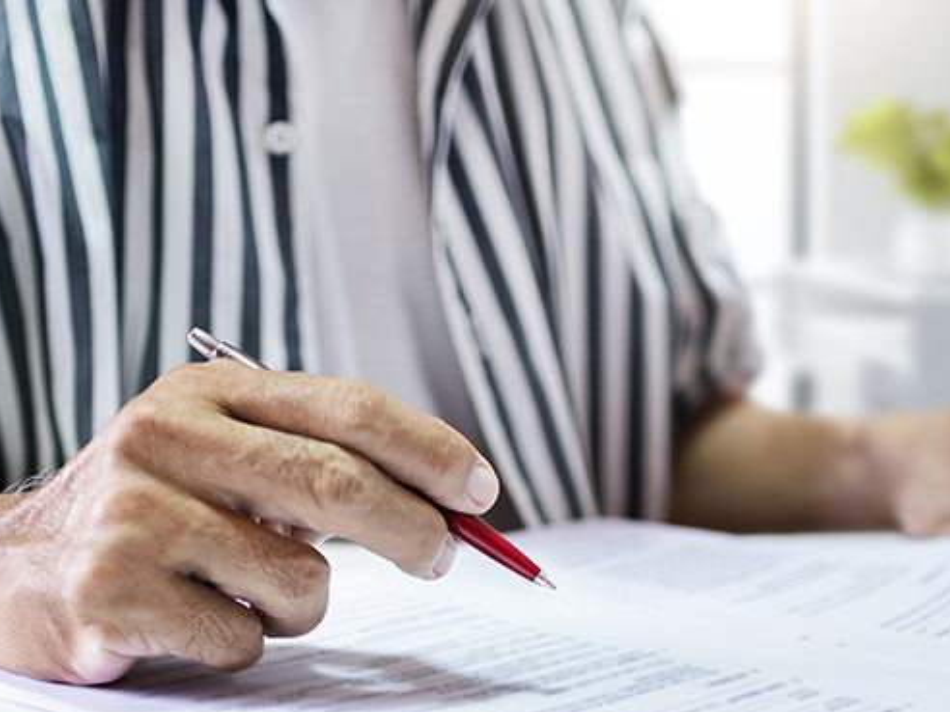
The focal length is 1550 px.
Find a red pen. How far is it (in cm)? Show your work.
Position in the image: (454, 518)
Opposite edges: (195, 328), (557, 589)
Span in pixels = √((557 - 195)² + (589 - 328)²) = 446 px
Actual span ≈ 12.0 cm
Distance from the camera = focal length × actual span / span in pixels = 1550 × 12.0 / 446 = 41.7 cm
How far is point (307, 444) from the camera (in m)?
0.396
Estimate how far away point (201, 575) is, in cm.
39.9
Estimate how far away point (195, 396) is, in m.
0.408
